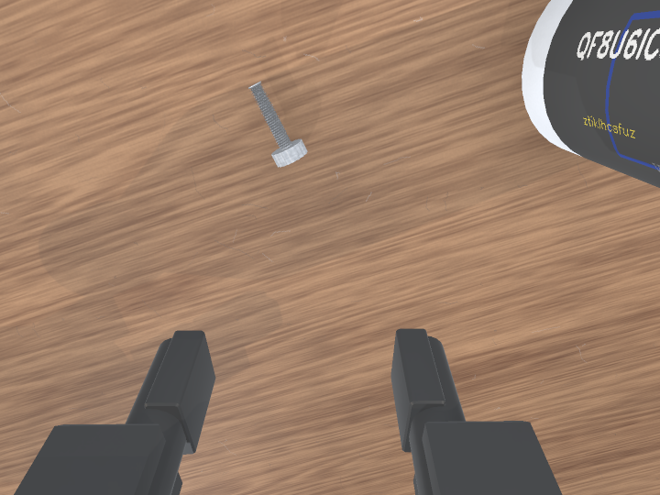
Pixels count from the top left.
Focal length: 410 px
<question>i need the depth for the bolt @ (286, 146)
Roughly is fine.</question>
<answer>6 inches.</answer>
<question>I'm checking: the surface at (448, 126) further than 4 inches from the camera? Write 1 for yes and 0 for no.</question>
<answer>1</answer>
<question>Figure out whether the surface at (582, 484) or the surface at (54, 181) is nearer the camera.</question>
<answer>The surface at (54, 181).</answer>
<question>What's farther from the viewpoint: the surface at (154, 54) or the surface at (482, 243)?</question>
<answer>The surface at (482, 243).</answer>
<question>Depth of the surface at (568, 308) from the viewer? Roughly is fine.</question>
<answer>7 inches.</answer>
